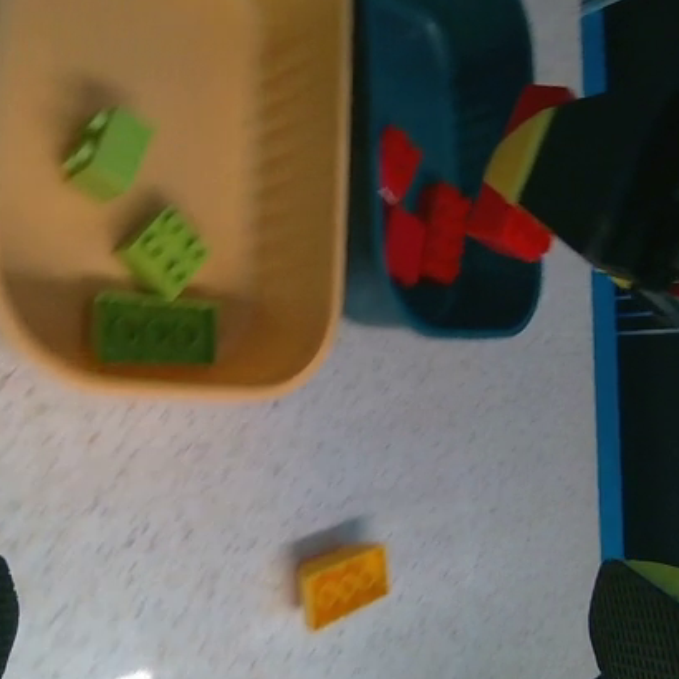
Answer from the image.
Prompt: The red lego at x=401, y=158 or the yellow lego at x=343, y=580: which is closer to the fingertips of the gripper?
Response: the yellow lego

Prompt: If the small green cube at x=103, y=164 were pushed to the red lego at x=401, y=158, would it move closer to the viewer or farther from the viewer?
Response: farther

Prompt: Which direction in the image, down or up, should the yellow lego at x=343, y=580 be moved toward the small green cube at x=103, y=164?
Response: up

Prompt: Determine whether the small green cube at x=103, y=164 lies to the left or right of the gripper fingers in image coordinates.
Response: left

